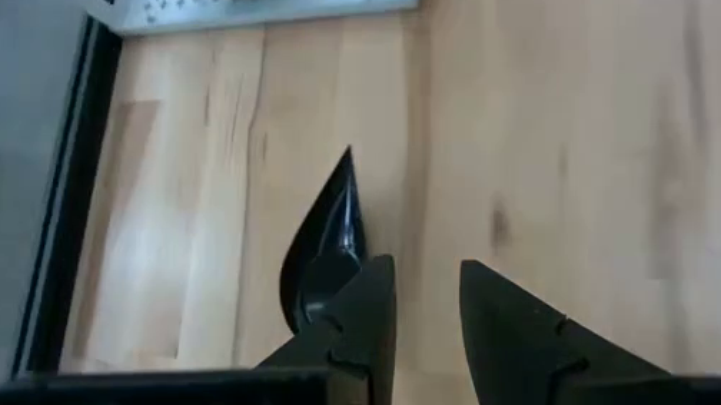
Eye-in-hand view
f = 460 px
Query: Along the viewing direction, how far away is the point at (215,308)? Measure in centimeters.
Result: 26.9
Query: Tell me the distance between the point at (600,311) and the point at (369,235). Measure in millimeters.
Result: 111
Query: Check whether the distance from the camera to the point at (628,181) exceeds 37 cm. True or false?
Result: false
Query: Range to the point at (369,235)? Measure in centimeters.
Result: 23.7
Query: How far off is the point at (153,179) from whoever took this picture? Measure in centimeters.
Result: 30.8
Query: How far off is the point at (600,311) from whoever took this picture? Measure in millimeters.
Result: 187
